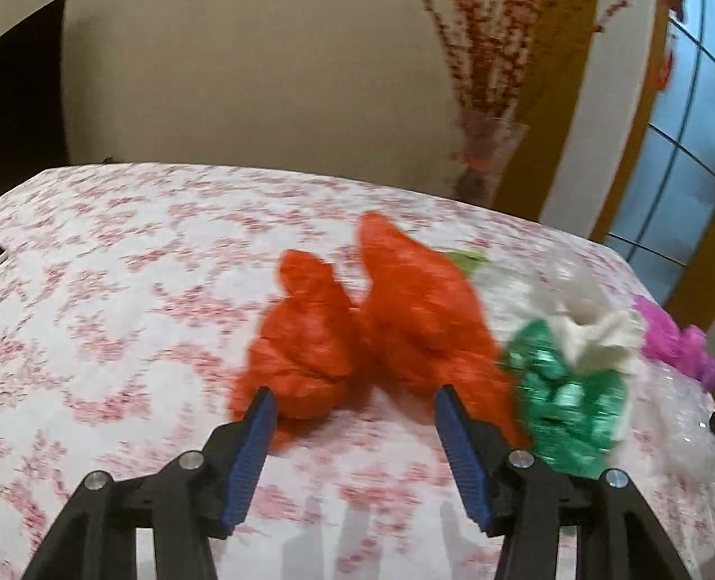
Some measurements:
Judging by eye, the counter at (80, 335) is 19.5 cm from the camera.
Between the spot at (533, 434) and the spot at (223, 548), the lens is nearest to the spot at (223, 548).
Seen from the camera, of the spot at (625, 228) and the spot at (504, 247) the further one is the spot at (625, 228).
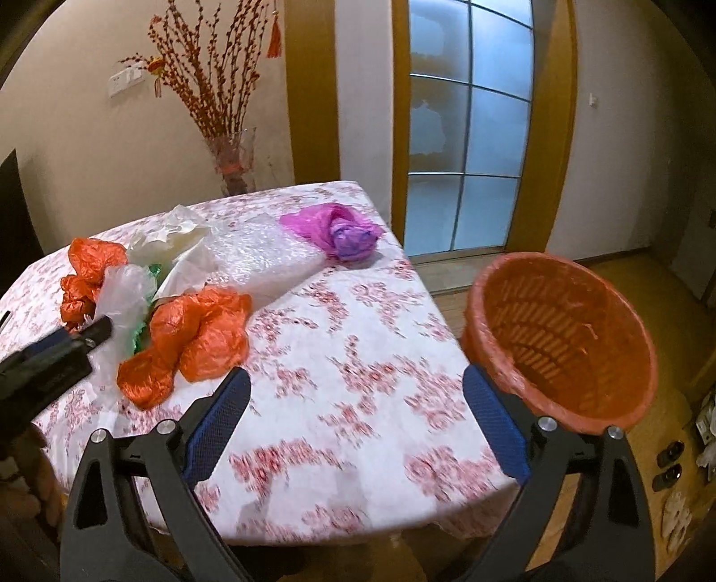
Judging by eye, the twisted purple bag at (340, 232) is 30.1 cm from the camera.
Between the slatted orange basket at (560, 341) and the table at (358, 358), the lens is nearest to the table.
Seen from the camera, of the spot at (160, 138) and the spot at (437, 248) the further one is the spot at (437, 248).
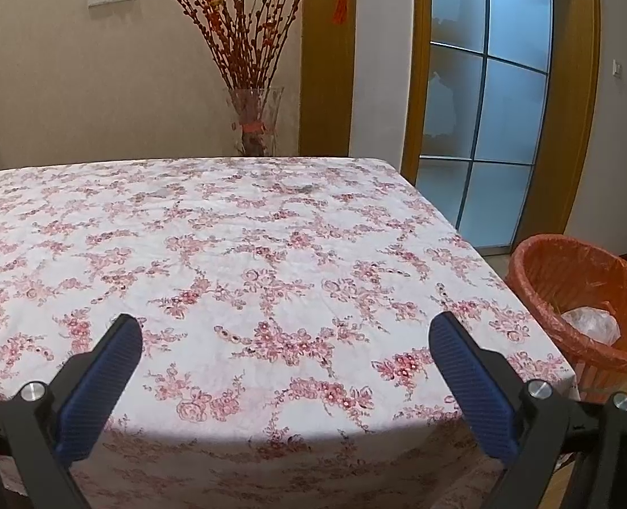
Judging by eye, the floral cloth at (204, 259) is 36.1 cm from the camera.
Between the spot at (563, 119) and the spot at (284, 382), the lens is nearest to the spot at (284, 382).
Seen from the camera, of the spot at (376, 128) and the spot at (432, 218) the further one is the spot at (376, 128).
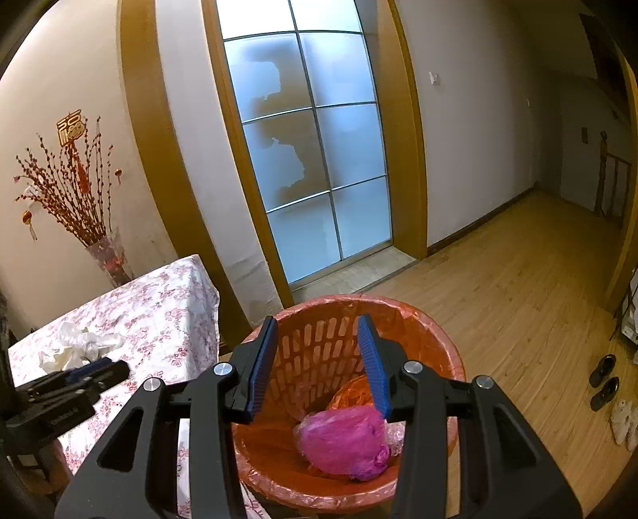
Judging by eye, the spot at (136, 120) is 62.4 cm from the camera.
Between the spot at (516, 293) and the orange slatted plastic bin at (447, 351), the lens is nearest to the orange slatted plastic bin at (447, 351).
Seen from the camera, of the spot at (485, 181) and the spot at (369, 133) the further one is the spot at (485, 181).
